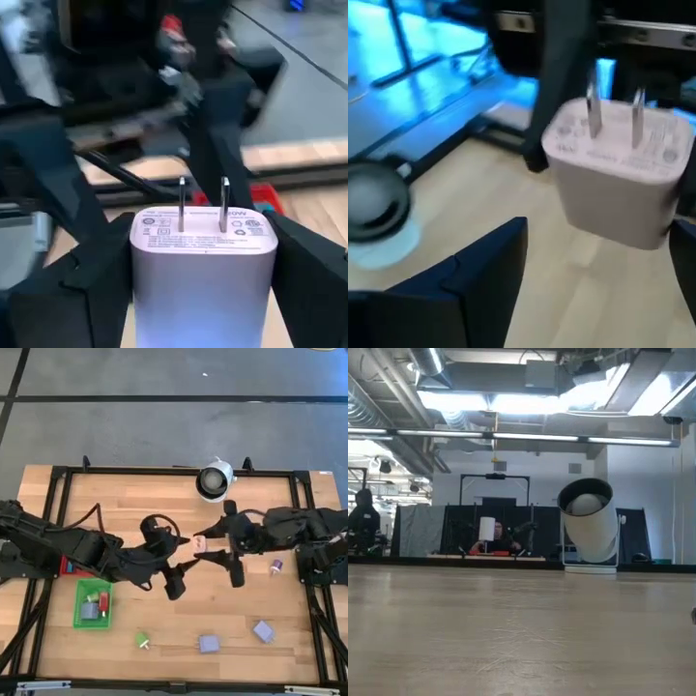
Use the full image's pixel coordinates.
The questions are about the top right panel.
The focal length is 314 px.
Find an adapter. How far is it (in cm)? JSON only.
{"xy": [620, 174], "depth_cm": 8.7}
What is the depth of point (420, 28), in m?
3.692
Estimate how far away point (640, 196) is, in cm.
9.2
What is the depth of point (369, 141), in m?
2.123
